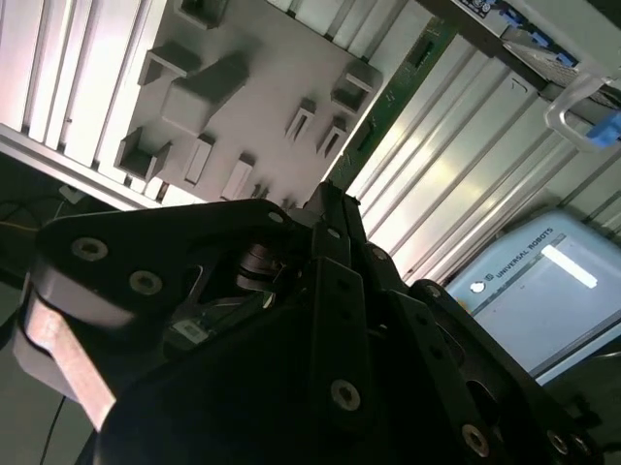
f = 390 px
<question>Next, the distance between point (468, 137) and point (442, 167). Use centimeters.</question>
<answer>About 4 cm, straight-line.</answer>
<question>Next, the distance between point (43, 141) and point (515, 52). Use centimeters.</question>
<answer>About 50 cm, straight-line.</answer>
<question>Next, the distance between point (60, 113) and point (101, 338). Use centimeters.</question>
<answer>About 44 cm, straight-line.</answer>
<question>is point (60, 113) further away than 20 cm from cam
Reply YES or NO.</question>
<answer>YES</answer>
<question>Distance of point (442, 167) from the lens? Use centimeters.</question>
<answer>42 cm.</answer>
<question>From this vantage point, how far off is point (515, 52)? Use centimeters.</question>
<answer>34 cm or so.</answer>
